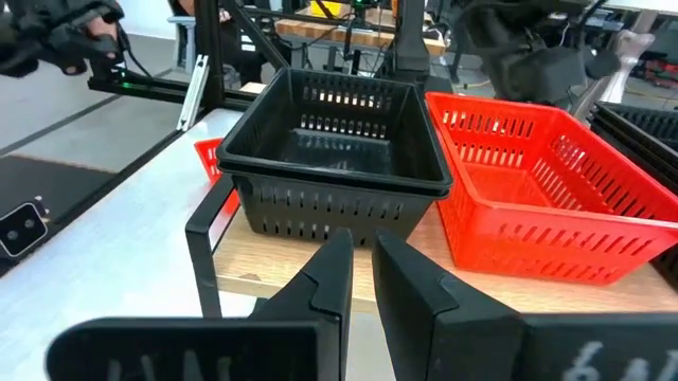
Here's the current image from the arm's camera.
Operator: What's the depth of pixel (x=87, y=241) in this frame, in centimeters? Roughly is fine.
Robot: Around 38 cm.
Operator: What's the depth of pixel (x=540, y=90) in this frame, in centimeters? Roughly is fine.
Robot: Around 36 cm.
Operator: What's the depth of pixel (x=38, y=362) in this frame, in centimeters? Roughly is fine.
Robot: Around 27 cm.
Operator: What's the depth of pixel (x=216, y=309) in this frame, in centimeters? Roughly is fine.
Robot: Around 19 cm.
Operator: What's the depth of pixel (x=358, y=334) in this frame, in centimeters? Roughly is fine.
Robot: Around 33 cm.
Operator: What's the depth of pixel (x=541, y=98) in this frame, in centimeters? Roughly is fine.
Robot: Around 36 cm.
